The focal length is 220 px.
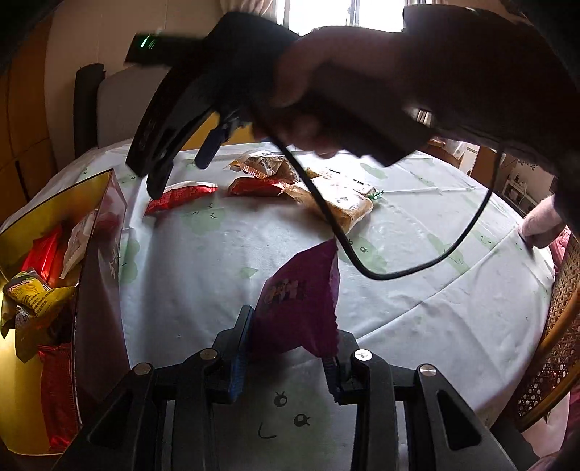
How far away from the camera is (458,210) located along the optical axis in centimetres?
29.3

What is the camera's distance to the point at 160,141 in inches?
4.57

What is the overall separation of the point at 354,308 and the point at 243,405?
9.1 cm

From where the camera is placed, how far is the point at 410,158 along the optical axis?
1.640ft

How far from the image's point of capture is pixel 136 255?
16.3 centimetres

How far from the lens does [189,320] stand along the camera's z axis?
0.123m

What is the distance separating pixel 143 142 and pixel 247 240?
11.3cm

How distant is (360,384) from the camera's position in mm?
66

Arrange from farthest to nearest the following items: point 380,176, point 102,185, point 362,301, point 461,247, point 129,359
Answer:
point 380,176
point 461,247
point 102,185
point 362,301
point 129,359

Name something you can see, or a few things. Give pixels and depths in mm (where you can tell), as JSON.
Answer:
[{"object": "tablecloth", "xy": [218, 254], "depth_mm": 168}, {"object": "purple packet", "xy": [301, 301], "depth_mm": 89}, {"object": "yellow packet", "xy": [34, 295]}, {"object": "tin", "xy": [98, 275], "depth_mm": 94}]

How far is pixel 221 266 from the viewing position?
15.8 centimetres

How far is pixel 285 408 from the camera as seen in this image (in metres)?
0.089

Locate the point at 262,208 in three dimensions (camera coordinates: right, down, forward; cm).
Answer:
(-2.3, -4.6, 22.6)

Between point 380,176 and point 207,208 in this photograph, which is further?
point 380,176

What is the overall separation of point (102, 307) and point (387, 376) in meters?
0.136

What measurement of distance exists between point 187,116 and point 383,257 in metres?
0.187

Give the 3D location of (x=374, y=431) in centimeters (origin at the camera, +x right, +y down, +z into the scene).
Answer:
(2.4, 4.8, 4.2)

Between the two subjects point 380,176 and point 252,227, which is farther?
point 380,176
